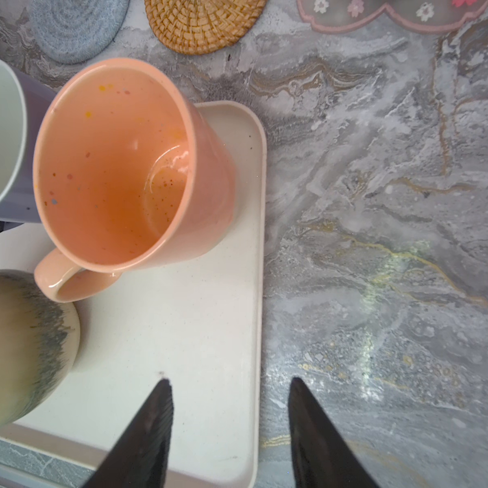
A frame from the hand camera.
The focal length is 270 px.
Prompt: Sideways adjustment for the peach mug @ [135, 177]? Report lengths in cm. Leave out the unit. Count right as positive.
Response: -6.5

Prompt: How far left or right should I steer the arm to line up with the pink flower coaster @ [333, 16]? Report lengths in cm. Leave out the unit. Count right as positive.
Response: 7.5

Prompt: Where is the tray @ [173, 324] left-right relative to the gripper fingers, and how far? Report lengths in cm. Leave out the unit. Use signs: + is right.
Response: -4.1

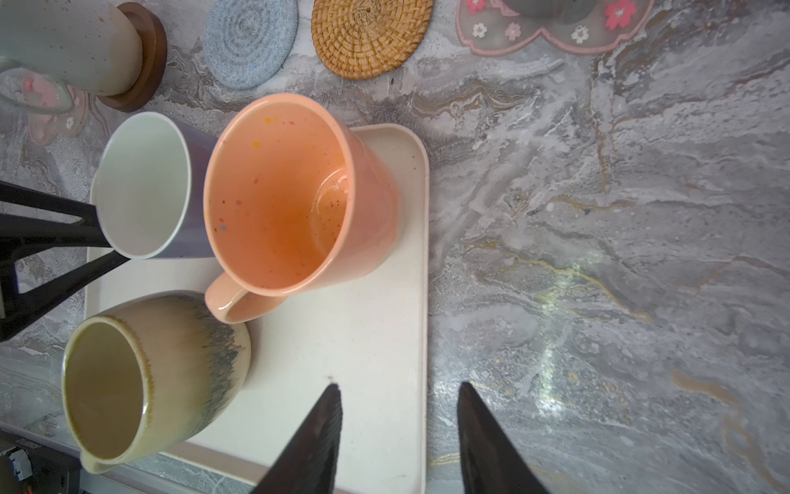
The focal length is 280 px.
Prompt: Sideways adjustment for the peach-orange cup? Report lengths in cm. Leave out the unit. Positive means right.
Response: -6.9

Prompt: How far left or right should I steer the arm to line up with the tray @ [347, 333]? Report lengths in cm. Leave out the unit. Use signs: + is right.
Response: -3.8

